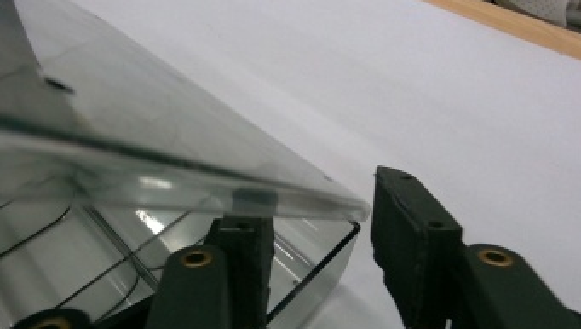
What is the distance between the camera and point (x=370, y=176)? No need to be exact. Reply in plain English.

Looking through the camera, point (x=370, y=176) is about 0.21m away.

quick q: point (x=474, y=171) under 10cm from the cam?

nope

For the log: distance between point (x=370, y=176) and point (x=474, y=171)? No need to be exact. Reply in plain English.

The vector from point (x=370, y=176) to point (x=474, y=171) has a length of 0.06m.

